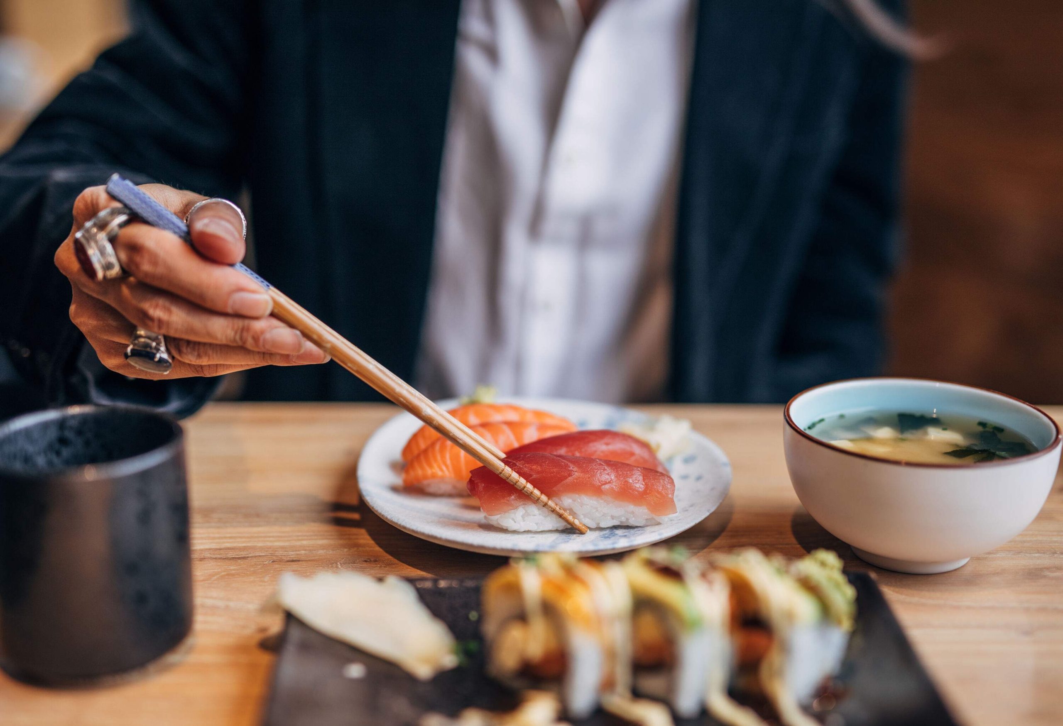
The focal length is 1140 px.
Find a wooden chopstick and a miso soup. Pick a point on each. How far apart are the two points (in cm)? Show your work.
Wooden chopstick: at (407, 399), depth ≈ 44.4 cm
Miso soup: at (922, 437), depth ≈ 47.1 cm
Difference across the image ≈ 21.0 cm
Depth difference = 47.1 - 44.4 = 2.7 cm
Distance = sqrt(difference across the image^2 + depth difference^2) = sqrt(21.0^2 + 2.7^2) = 21.2 cm
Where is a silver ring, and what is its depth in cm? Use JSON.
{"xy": [101, 243], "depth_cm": 42.2}
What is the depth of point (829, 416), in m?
0.482
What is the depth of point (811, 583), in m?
0.375
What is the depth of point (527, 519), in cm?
45.9
